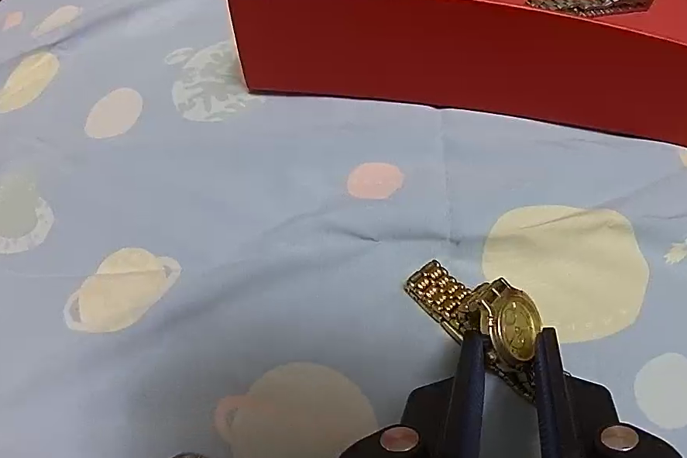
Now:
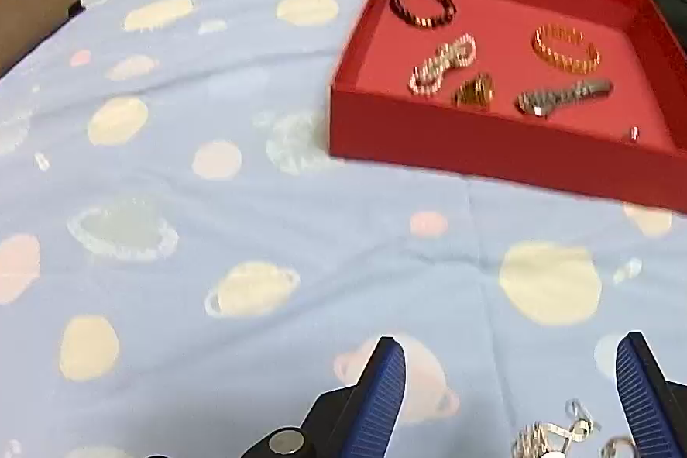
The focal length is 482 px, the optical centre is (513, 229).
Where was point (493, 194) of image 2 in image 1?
[481, 133]
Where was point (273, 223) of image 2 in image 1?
[159, 192]
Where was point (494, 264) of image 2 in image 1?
[473, 242]
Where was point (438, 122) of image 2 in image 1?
[384, 24]
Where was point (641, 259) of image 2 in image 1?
out of view
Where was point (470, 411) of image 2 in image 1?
out of view
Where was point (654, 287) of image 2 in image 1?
out of view
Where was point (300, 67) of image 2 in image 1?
out of view
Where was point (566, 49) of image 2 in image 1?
out of view
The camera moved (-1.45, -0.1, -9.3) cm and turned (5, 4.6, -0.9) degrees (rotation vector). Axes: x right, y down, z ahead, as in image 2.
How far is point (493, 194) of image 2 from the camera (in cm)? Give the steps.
Same point in image 1: (481, 133)
Lens distortion: small
Without the rotation = (481, 133) rotated by (-5, -4.6, 0.9) degrees = (444, 175)
Shift in x = 444 - 493 = -49 px
Pixels from centre = 444 - 513 = -69 px
Depth = (focal length * move right - pixels from centre * move ahead) / shift = (482 * (-1.45) - (-69) * (-9.3)) / (-49) = (-698.9 - 641.7) / (-49) = -1340.6 / (-49) = 27.4 cm
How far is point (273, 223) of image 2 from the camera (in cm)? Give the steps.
Same point in image 1: (159, 192)
Lens distortion: too large to triangulate
Estimated depth ~ 21.6 cm
